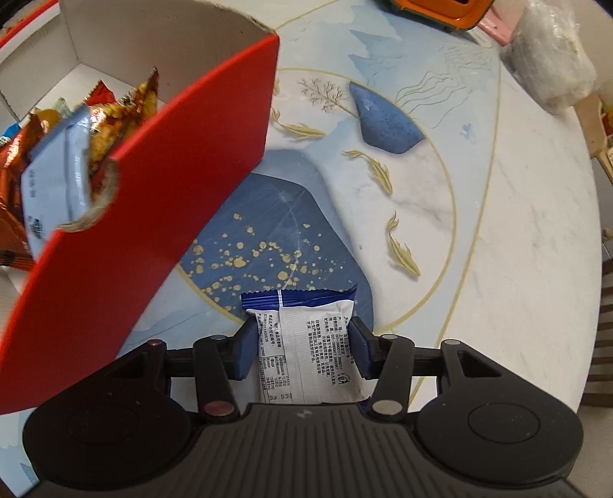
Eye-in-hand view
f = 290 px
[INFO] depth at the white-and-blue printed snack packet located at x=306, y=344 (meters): 0.143
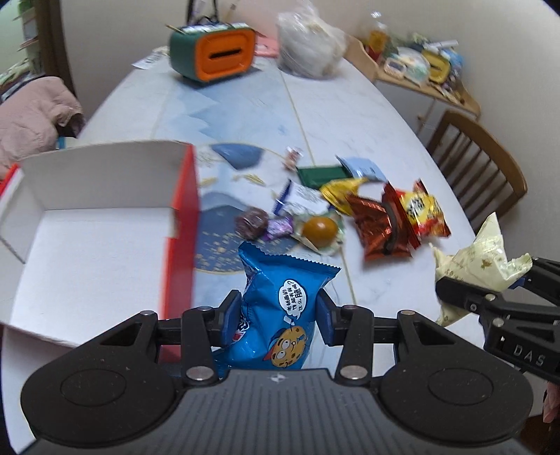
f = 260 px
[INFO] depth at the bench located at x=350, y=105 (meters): 0.599
